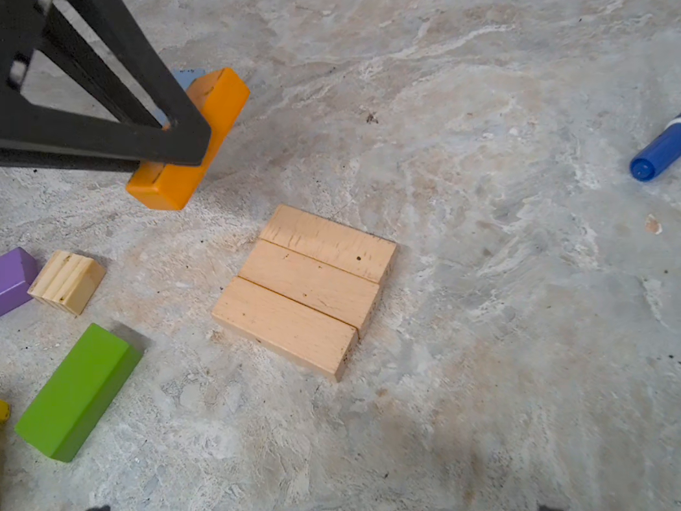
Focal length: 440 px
Which half of the frame is the better place to drop a tool that must not touch the green bar, left or right?
right
In image coordinates where y increases downward, which object has the smaller y value: the orange block at <222, 111> or the green bar?
the orange block
Shifting my gaze from the orange block at <222, 111> to the green bar in this shot, do my eyes move left or right?
left
